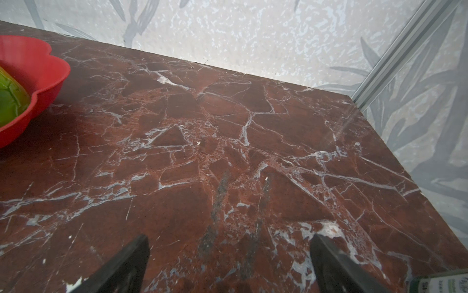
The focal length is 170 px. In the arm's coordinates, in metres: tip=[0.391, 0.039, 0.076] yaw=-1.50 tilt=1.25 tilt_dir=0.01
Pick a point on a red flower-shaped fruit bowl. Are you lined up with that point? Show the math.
Red flower-shaped fruit bowl: pixel (39, 70)
Going straight down, the gripper lands at: (213, 269)
Offset right in the image ≈ -0.250 m
Offset up in the image ≈ 0.198 m
Image right, in the arm's axes = (cos(yaw), sin(yaw)) = (cos(-1.50), sin(-1.50)) = (0.071, -0.997)
Image up, in the arm's axes = (-sin(yaw), cos(yaw)) = (0.997, 0.071)
Move = offset right × image right + offset up × image up = -0.250 × (0.071, -0.997) + 0.198 × (0.997, 0.071) = (0.180, 0.263) m
Goal = tip + move = (0.391, 0.039) + (0.180, 0.263) = (0.571, 0.302) m
Length of the move = √(0.180² + 0.263²) = 0.319 m
Lined up (within 0.02 m)? 0.319 ≥ 0.02, so no
